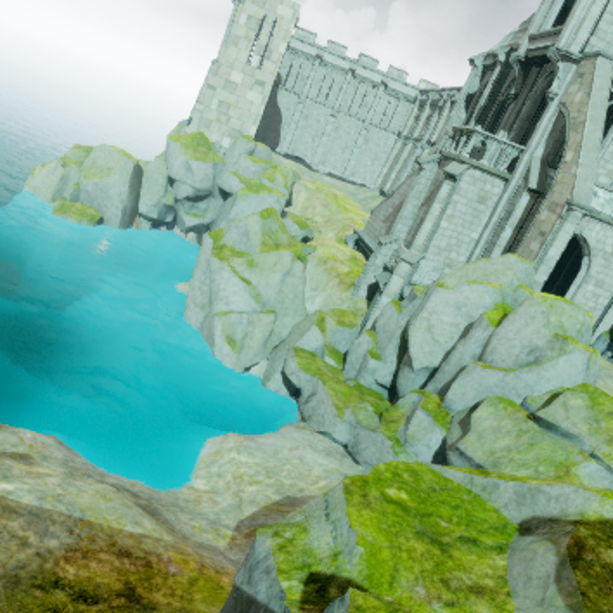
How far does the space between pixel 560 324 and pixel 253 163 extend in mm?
31197

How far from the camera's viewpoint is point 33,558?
345 inches

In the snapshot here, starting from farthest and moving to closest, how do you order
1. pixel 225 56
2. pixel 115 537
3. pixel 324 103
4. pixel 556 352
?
pixel 324 103 → pixel 225 56 → pixel 556 352 → pixel 115 537

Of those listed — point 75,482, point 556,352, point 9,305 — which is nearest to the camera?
point 75,482

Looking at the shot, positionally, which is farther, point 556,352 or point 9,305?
point 9,305

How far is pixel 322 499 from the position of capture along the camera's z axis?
6537 millimetres

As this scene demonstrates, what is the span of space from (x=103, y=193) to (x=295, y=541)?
133ft

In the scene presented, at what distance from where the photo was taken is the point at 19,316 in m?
29.9

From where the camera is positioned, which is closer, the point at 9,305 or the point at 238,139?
the point at 9,305

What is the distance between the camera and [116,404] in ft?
79.3

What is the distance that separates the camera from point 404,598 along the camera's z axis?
5.31 metres

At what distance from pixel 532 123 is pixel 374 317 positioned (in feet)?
41.3

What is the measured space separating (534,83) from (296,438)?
21.3 meters

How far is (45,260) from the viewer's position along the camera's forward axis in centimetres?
3690

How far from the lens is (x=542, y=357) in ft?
60.6

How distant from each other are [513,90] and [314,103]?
33.1 m

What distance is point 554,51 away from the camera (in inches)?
995

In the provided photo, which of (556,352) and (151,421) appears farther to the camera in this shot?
(151,421)

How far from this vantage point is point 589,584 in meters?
5.29

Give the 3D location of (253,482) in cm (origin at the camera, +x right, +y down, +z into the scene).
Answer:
(-185, 589, 1856)

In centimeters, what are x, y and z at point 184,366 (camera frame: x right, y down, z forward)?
(-645, 310, 2835)

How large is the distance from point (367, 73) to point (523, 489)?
192 feet

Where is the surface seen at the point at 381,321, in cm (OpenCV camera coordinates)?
(340, 68, 2658)
